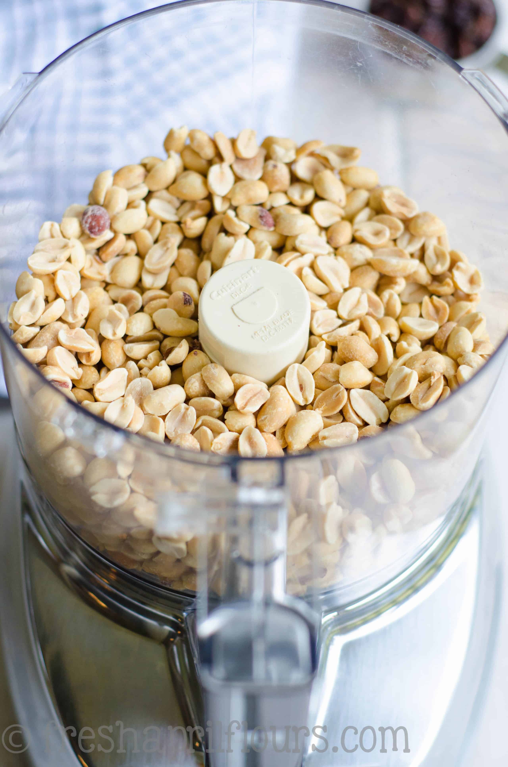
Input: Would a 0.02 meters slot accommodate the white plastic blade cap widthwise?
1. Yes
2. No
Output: 2
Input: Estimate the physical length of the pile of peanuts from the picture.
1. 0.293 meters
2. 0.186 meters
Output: 2
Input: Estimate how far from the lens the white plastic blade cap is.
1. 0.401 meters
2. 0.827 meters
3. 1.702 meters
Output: 1
